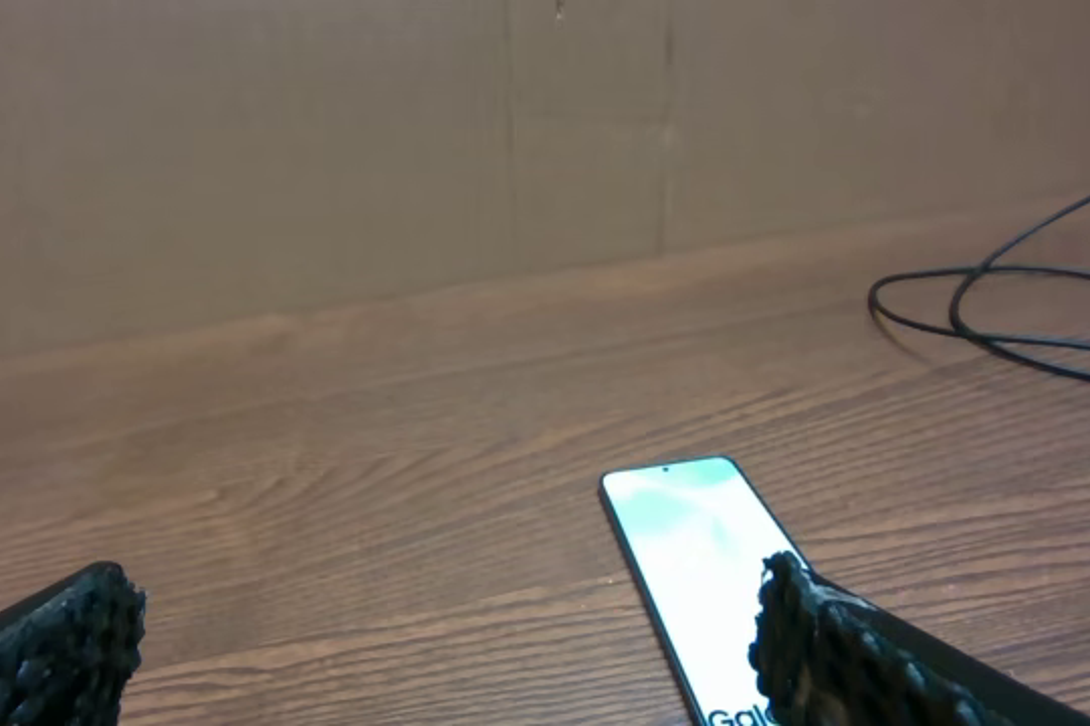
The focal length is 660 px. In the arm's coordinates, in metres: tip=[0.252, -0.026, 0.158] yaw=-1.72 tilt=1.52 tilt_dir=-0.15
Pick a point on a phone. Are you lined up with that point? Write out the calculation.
Phone: at (697, 525)
Spot straight below the gripper: below the image
Gap right in the image: about 0.108 m
Gap up in the image: about 0.174 m
Image right, in the arm's axes = (cos(yaw), sin(yaw)) = (cos(-1.72), sin(-1.72)) = (-0.149, -0.989)
Image up, in the arm's axes = (-sin(yaw), cos(yaw)) = (0.989, -0.149)
Move = gap right * image right + gap up * image up = 0.108 * (-0.149, -0.989) + 0.174 * (0.989, -0.149) = (0.156, -0.133) m
Target = tip + move = (0.252, -0.026) + (0.156, -0.133) = (0.408, -0.159) m
Length of the move = sqrt(0.156^2 + (-0.133)^2) = 0.205 m
Lined up (within 0.02 m)? 0.205 >= 0.02, so no
